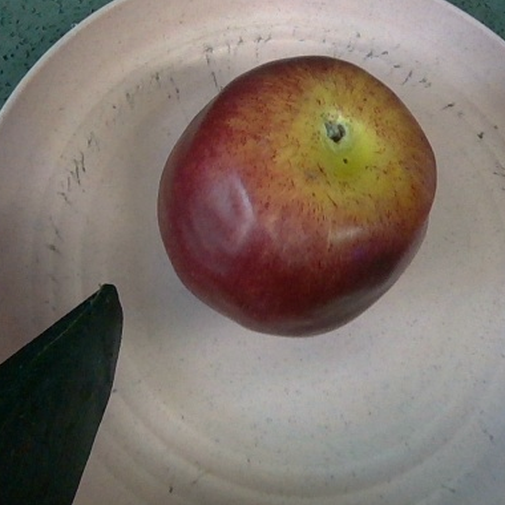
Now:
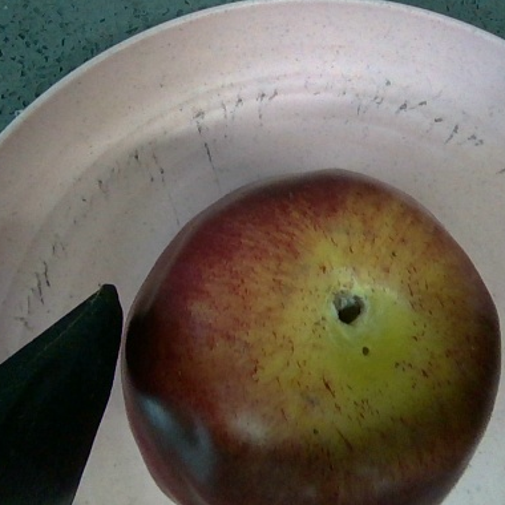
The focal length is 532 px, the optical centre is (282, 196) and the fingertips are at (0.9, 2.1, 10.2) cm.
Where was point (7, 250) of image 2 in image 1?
[53, 138]
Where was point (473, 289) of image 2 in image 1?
[417, 131]
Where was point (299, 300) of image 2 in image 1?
[303, 118]
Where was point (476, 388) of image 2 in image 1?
[418, 186]
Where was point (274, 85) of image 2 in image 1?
[269, 31]
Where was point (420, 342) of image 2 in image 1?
[382, 154]
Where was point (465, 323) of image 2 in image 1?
[412, 148]
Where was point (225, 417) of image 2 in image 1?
[252, 187]
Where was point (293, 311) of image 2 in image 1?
[298, 124]
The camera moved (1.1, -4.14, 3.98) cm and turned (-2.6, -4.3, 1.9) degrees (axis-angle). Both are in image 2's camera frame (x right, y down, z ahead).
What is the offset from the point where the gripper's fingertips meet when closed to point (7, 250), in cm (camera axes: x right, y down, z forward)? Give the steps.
Same point in image 1: (53, 138)
Lens distortion: small
Without the rotation = (53, 138) rotated by (2.6, 4.3, -1.9) degrees = (96, 122)
Parallax in y = 122 - 250 = -128 px
Pixels from centre = 122 - 196 = -74 px
Depth = (focal length · move down - pixels from centre · move ahead) / parallax = (532 · (-4.14) - (-74) · 3.98) / (-128) = (-2202.48 - (-294.52)) / (-128) = -1907.96 / (-128) = 14.9 cm
Right of the camera = (x - centre x) · depth / focal length = (7 - 282) · 14.9 / 532 = -7.7 cm
Down from the camera = (y - centre y) · depth / focal length = (250 - 196) · 14.9 / 532 = 1.5 cm
From the fingertips = (right, down, depth) - fingertips = (-7.7, 1.5, 14.9) - (0.9, 2.1, 10.2) = (-8.6, -0.6, 4.7) cm
Would the fingertips close on that exact spot? no
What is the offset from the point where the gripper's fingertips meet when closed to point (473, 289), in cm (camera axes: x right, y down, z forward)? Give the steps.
Same point in image 1: (417, 131)
Lens distortion: small
Without the rotation = (417, 131) rotated by (2.6, 4.3, -1.9) degrees = (459, 99)
Parallax in y = 99 - 289 = -190 px
Pixels from centre = 99 - 196 = -97 px
Depth = (focal length · move down - pixels from centre · move ahead) / parallax = (532 · (-4.14) - (-97) · 3.98) / (-190) = (-2202.48 - (-386.06)) / (-190) = -1816.42 / (-190) = 9.6 cm
Right of the camera = (x - centre x) · depth / focal length = (473 - 282) · 9.6 / 532 = 3.4 cm
Down from the camera = (y - centre y) · depth / focal length = (289 - 196) · 9.6 / 532 = 1.7 cm
From the fingertips = (right, down, depth) - fingertips = (3.4, 1.7, 9.6) - (0.9, 2.1, 10.2) = (2.5, -0.4, -0.6) cm
Would the fingertips close on that exact spot? maybe
